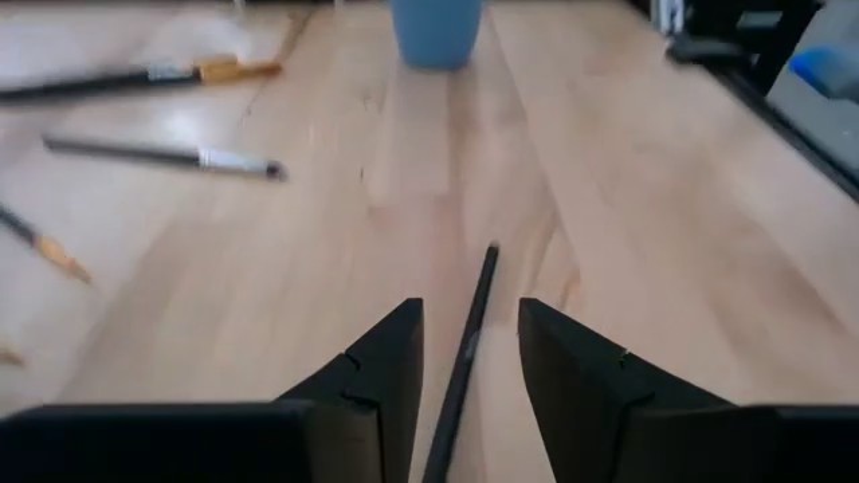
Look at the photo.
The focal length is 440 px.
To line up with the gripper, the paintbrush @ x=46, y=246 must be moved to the right in this image.
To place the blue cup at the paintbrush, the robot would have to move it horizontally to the left in the image.
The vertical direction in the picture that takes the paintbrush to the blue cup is up.
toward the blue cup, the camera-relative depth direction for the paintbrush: farther
